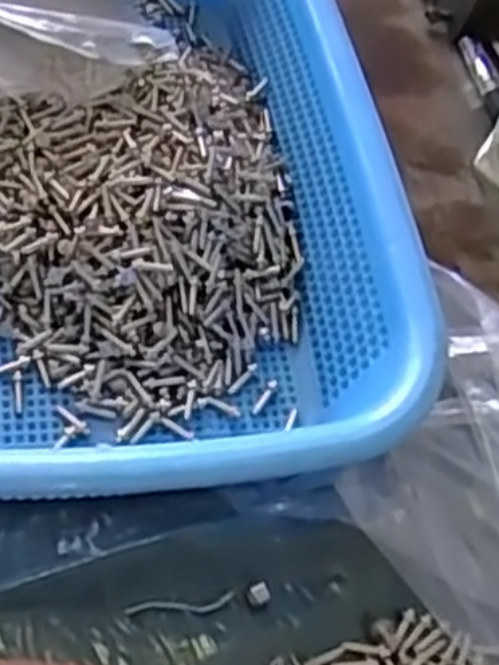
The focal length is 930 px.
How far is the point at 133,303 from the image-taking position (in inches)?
13.68

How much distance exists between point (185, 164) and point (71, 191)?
4.6 cm

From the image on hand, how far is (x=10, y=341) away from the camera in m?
0.346

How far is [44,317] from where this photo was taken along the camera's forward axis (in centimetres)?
34.9

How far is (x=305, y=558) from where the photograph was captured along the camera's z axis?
33.4 centimetres

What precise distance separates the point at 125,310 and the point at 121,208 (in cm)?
3.9

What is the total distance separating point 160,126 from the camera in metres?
0.370

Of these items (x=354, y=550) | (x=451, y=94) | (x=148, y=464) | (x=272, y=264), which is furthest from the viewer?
(x=451, y=94)

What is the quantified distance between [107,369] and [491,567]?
14.5 centimetres

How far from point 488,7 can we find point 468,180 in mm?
93

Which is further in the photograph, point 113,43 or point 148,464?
point 113,43

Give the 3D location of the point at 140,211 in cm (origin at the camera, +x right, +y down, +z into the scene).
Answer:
(-4.1, -4.6, 35.3)

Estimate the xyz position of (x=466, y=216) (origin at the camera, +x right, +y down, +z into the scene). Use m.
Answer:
(0.091, -0.050, 0.406)

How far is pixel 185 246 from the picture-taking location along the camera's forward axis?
353mm

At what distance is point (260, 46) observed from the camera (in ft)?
1.375

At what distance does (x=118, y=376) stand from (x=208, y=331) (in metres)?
0.038

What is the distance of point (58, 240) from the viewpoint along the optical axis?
13.78 inches

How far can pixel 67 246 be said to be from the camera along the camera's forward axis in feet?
1.146

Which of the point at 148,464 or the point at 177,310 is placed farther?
the point at 177,310

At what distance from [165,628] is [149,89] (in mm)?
206

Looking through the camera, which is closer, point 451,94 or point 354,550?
point 354,550

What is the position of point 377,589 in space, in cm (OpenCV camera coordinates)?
(4.1, 8.2, 33.9)

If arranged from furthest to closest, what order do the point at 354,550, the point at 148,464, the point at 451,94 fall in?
the point at 451,94, the point at 354,550, the point at 148,464
